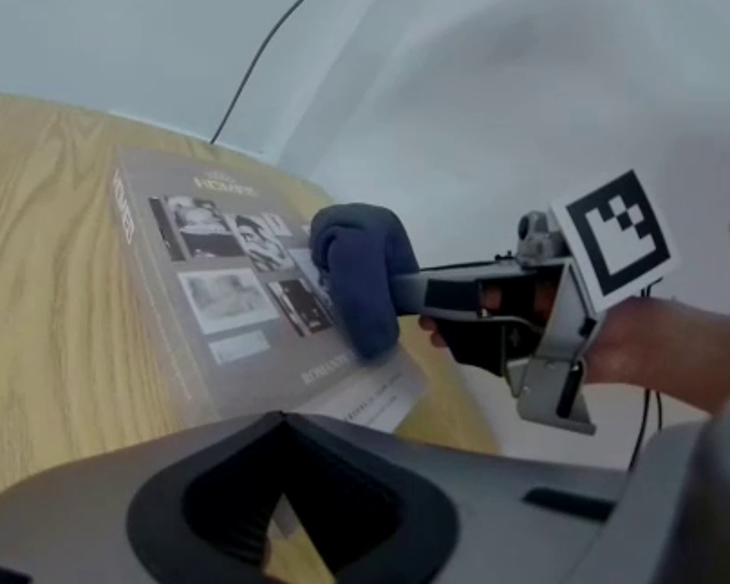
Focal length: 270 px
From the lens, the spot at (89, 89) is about 0.227 m away.
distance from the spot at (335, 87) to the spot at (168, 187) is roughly 0.449 m
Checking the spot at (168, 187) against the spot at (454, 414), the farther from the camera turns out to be the spot at (454, 414).
